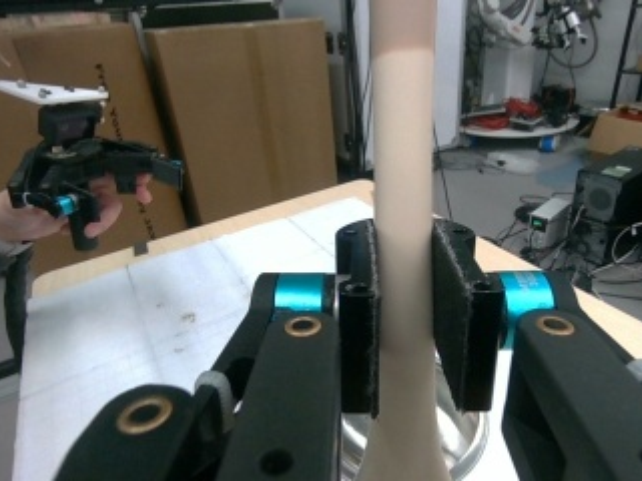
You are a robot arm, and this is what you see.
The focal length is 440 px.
> I want to know how far the spot at <336, 213> is from the handle near <404, 201>. Report lengths in inches. Leave out the unit.
25.3
> So which is further, the handle near <404, 201> or the spot at <608, 99>?
spot at <608, 99>
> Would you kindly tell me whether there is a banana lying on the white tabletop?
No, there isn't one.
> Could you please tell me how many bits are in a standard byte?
Eight bits
> Which of the spot at <410, 147> and the spot at <215, 93> is at the front, depth-wise?
spot at <410, 147>
> So which is further, the spot at <336, 213> or the spot at <512, 303>?
spot at <336, 213>
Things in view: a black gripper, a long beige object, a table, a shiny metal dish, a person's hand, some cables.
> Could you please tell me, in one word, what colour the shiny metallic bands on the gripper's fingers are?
Blue
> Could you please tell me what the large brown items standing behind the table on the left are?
Cardboard boxes
